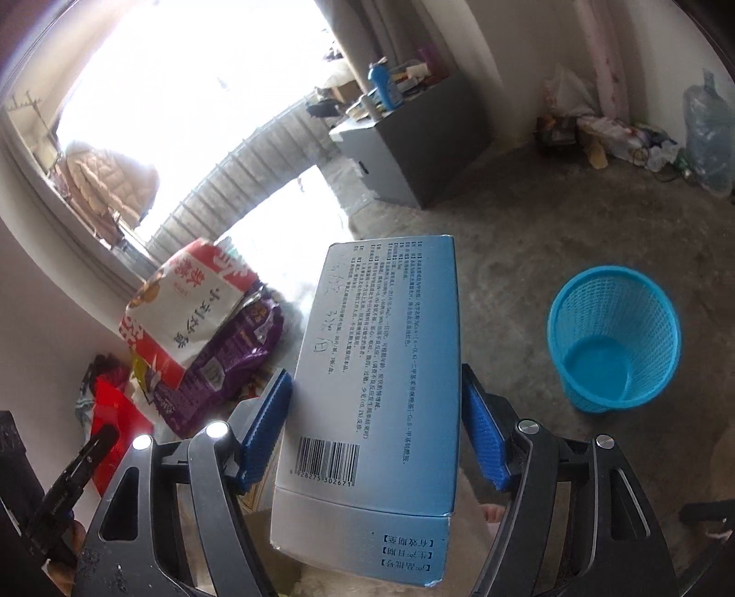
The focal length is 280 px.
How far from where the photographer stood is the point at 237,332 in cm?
28.8

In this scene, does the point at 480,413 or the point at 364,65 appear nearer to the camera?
the point at 480,413

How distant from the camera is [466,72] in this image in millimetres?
933

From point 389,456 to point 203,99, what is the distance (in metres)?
2.518

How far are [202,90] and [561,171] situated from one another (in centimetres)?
242.5

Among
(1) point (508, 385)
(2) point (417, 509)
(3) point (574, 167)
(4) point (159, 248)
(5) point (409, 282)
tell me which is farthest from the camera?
(4) point (159, 248)

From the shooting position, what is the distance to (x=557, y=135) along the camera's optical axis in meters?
0.831

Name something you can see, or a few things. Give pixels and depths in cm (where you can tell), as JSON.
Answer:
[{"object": "large water jug", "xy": [708, 133]}, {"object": "red-and-white snack bag", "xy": [183, 303], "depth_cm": 28.6}, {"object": "purple bag", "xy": [229, 363], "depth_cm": 27.4}, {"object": "blue mesh wastebasket", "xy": [613, 340]}, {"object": "floor", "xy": [505, 229], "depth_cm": 86.8}, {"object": "grey cabinet", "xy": [413, 142], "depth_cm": 89.1}]

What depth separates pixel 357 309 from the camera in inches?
5.47

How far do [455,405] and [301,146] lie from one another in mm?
2408

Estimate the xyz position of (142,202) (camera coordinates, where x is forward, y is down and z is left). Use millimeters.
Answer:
(1369, -706, 1617)

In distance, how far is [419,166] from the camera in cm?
95.2

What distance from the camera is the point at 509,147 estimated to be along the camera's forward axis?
43.81 inches

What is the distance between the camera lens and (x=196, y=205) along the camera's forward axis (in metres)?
1.959

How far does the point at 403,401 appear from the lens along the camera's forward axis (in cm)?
10.1

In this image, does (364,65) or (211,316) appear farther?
(364,65)

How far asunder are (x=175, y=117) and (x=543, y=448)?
2600 mm

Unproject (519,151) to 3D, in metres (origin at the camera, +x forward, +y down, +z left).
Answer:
(1.096, -0.736, -0.695)
